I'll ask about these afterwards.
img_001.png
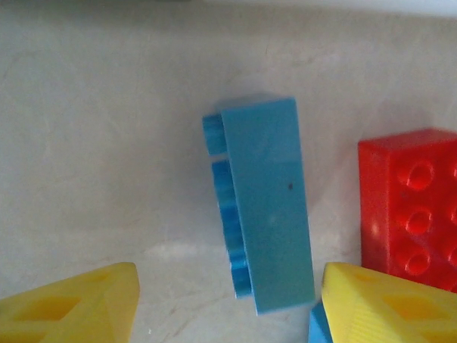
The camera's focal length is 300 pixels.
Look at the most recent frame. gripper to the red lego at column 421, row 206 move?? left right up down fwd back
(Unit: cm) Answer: The three-part move needed to put the fingertips on the red lego at column 421, row 206 is 6.4 cm to the right, 1.7 cm up and 1.4 cm forward.
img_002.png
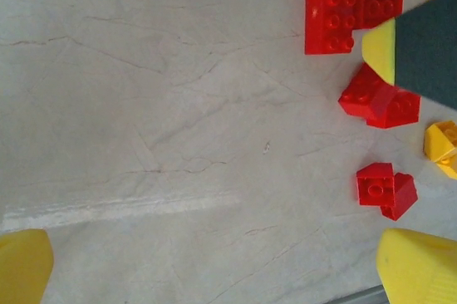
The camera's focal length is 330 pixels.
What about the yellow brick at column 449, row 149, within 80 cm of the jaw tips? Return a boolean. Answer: True
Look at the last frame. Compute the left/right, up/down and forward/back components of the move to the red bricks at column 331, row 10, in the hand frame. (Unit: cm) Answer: For the jaws to reach the red bricks at column 331, row 10, they need to travel 8.8 cm to the right, 4.2 cm up and 18.4 cm forward.
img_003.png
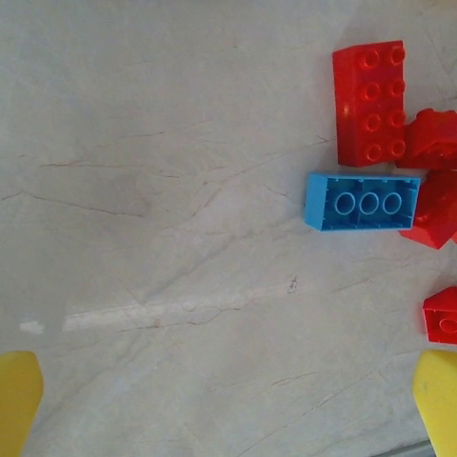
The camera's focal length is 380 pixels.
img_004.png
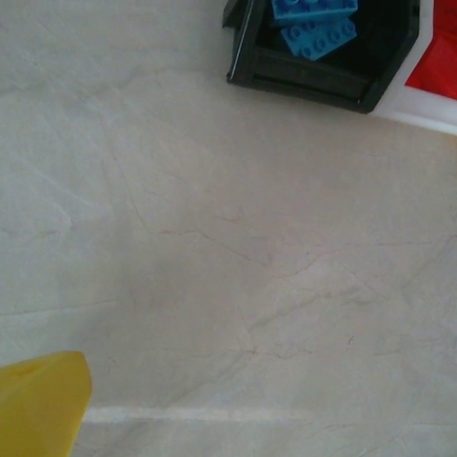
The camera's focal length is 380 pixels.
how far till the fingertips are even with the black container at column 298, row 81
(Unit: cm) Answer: The along-axis distance from the fingertips to the black container at column 298, row 81 works out to 22.3 cm.
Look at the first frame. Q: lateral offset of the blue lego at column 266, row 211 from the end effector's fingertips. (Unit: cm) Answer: Lining my fingers up with the blue lego at column 266, row 211 takes a sideways move of 1.0 cm to the right.
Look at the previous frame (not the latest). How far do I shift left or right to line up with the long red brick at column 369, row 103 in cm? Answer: Taken left-right from the claw, the long red brick at column 369, row 103 is located 7.8 cm to the right.
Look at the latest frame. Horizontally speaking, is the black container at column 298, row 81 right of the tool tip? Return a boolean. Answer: True
